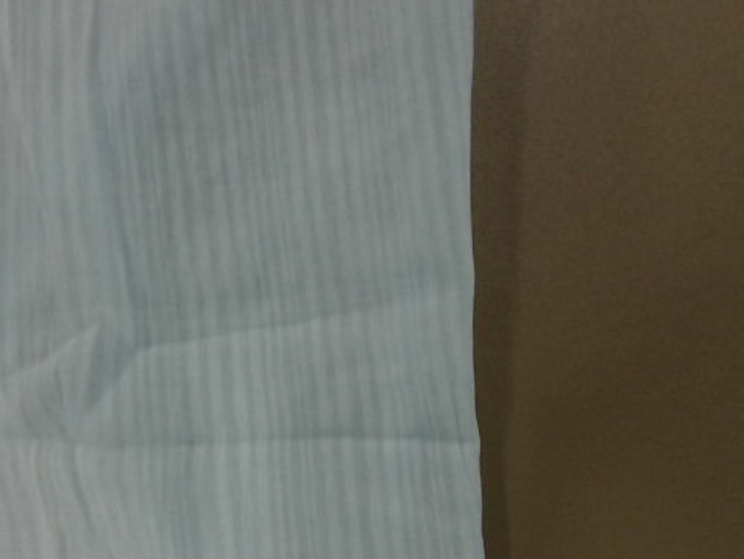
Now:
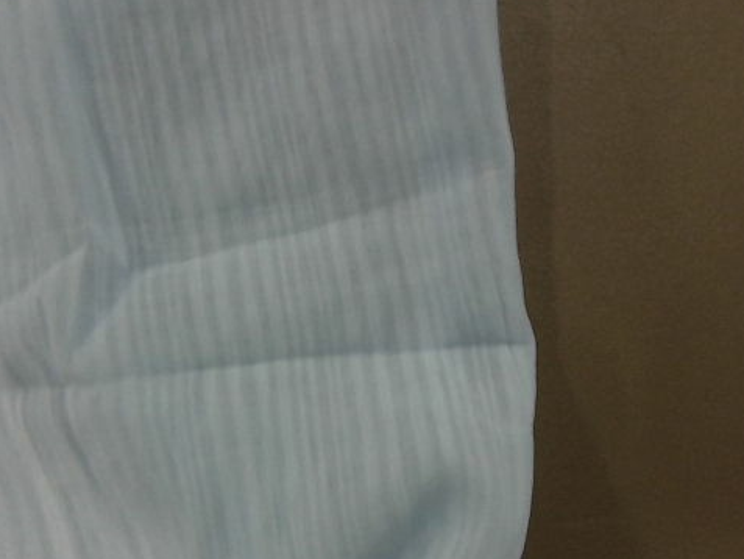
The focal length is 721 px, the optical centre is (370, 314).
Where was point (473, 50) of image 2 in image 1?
[448, 184]
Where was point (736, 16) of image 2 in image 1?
[680, 173]
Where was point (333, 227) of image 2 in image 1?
[315, 324]
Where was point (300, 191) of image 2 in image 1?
[289, 291]
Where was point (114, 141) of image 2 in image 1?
[133, 235]
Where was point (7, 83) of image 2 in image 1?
[45, 177]
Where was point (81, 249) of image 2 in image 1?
[97, 325]
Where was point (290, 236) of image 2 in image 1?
[278, 330]
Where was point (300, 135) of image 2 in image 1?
[293, 243]
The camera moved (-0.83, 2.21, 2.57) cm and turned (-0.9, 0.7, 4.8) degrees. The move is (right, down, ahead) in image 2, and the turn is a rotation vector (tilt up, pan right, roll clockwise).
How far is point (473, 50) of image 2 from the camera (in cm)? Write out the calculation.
Match in image 1: (448, 184)
Lens distortion: small
Without the rotation = (448, 184) rotated by (0.9, -0.7, -4.8) degrees = (428, 167)
Shift in y = 167 - 50 = 117 px
Pixels from centre = 167 - 314 = -147 px
Depth = (focal length × move down - pixels from centre × move ahead) / shift = (721 × 2.21 - (-147) × 2.57) / 117 = (1593.41 - (-377.79)) / 117 = 1971.2 / 117 = 16.8 cm
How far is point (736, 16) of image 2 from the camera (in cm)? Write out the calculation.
Match in image 1: (680, 173)
Lens distortion: small
Without the rotation = (680, 173) rotated by (0.9, -0.7, -4.8) degrees = (657, 137)
Shift in y = 137 - 16 = 121 px
Pixels from centre = 137 - 314 = -177 px
Depth = (focal length × move down - pixels from centre × move ahead) / shift = (721 × 2.21 - (-177) × 2.57) / 121 = (1593.41 - (-454.89)) / 121 = 2048.3 / 121 = 16.9 cm
